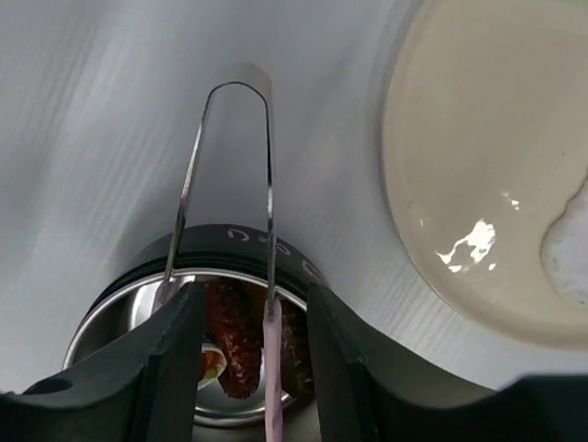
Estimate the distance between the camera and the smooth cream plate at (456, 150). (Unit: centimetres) 21.9
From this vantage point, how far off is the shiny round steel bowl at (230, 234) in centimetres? 20.8
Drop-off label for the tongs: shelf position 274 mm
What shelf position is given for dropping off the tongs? 274 mm
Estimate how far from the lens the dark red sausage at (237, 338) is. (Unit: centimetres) 21.7
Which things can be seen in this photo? A round metal-lined container with a dark red item inside, a bent metal strip like tongs, a cream plate and black gripper fingers on a pale surface.
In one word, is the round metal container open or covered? Open
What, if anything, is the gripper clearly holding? Nothing clearly
